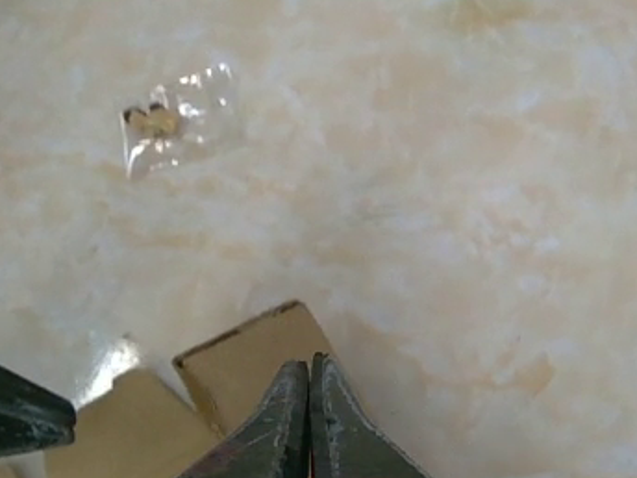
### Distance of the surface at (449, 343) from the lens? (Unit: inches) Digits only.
13

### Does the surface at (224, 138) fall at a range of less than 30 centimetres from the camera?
no

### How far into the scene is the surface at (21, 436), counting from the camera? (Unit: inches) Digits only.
10

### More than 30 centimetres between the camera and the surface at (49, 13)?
yes

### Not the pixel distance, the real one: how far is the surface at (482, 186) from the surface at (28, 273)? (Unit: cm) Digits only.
24

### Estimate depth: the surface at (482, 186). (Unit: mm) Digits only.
372

